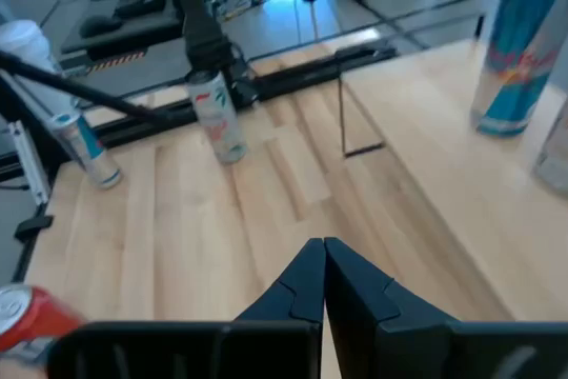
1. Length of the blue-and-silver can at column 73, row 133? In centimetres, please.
13.8 cm.
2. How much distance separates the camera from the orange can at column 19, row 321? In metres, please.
0.310 m.
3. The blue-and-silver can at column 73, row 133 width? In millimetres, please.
51 mm.
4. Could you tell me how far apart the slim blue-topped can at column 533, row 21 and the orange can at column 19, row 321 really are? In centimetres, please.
49.8 cm.
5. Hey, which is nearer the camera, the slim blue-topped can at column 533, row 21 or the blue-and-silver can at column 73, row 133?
The slim blue-topped can.
